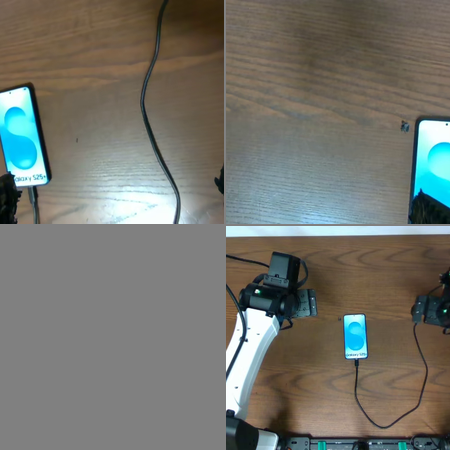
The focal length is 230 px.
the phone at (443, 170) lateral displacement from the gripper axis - 15.9 cm to the right.
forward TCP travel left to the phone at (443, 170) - 15.9 cm.
